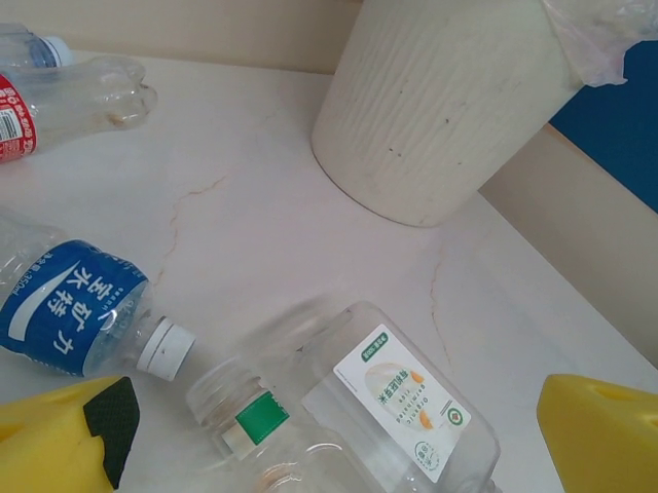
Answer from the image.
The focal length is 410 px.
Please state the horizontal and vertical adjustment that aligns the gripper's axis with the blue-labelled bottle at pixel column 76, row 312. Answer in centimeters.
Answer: The alignment correction needed for the blue-labelled bottle at pixel column 76, row 312 in the tool frame is 12.7cm left and 4.3cm down.
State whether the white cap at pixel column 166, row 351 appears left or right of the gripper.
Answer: I'd say left.
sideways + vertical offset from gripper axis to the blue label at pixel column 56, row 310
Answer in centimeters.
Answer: Aligning the claw with the blue label at pixel column 56, row 310 in gripper coordinates takes 13.6cm left and 4.2cm down.
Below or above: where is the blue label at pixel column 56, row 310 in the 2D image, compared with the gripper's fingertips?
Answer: The blue label at pixel column 56, row 310 appears above the gripper's fingertips in the 2D image.
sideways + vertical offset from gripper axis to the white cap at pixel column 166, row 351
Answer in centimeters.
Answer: Aligning the claw with the white cap at pixel column 166, row 351 in the gripper's frame takes 9.1cm left and 7.5cm down.
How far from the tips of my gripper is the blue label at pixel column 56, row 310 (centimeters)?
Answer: The fingertips are 17.0cm from the blue label at pixel column 56, row 310.
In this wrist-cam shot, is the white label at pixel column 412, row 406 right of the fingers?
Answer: yes
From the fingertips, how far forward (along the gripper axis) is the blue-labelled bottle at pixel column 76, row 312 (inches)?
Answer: About 3.7in, forward only.
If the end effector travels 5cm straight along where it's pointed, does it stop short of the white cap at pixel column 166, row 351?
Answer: yes
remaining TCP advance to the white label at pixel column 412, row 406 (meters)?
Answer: 0.119m ahead.
